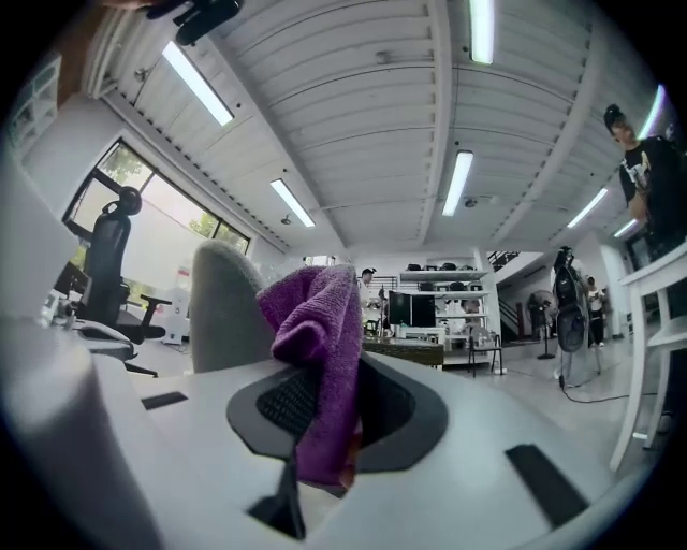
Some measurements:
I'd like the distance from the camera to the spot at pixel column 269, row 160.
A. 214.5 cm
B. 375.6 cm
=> A. 214.5 cm
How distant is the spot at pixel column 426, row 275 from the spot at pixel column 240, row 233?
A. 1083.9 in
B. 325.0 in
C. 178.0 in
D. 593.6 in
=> C. 178.0 in
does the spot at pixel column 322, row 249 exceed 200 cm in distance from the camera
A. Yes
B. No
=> A. Yes
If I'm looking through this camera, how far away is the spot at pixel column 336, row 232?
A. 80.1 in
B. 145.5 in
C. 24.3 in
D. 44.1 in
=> B. 145.5 in
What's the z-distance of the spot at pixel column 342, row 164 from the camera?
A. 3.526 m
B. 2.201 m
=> B. 2.201 m
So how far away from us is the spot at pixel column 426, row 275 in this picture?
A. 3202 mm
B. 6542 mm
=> A. 3202 mm
